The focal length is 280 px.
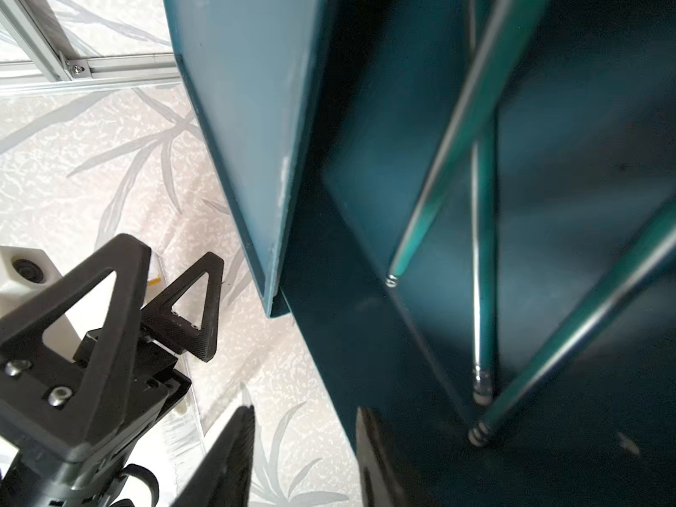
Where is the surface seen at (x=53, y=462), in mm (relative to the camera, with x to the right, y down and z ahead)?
(-108, 74, 95)

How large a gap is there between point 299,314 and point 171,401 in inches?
5.09

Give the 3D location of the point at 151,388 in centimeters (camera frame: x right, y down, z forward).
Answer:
(-11.1, 7.5, 15.6)

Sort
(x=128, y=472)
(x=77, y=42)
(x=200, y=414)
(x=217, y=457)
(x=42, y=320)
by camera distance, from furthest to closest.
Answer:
1. (x=200, y=414)
2. (x=77, y=42)
3. (x=128, y=472)
4. (x=42, y=320)
5. (x=217, y=457)

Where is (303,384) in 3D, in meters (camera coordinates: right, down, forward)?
(-0.080, 0.268, 0.621)

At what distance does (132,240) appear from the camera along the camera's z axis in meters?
0.12

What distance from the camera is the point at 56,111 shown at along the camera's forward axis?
1.441 feet

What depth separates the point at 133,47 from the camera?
1.484 ft

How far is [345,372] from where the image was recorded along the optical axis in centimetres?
14.0

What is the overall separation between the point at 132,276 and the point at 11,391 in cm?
5.7

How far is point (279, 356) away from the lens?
599 millimetres

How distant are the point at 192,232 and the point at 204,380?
27.5 centimetres

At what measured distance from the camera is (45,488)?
0.13m

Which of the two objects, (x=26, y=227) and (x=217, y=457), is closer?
(x=217, y=457)

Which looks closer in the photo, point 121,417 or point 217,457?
point 217,457

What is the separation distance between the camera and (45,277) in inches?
6.71

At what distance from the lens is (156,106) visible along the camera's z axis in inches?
20.03

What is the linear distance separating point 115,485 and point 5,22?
1.666 ft

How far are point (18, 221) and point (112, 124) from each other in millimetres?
218

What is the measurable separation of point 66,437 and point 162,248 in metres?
0.48

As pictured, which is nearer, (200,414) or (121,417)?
(121,417)

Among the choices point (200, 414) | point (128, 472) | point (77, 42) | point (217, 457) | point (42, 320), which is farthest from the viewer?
point (200, 414)

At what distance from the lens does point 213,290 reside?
219mm
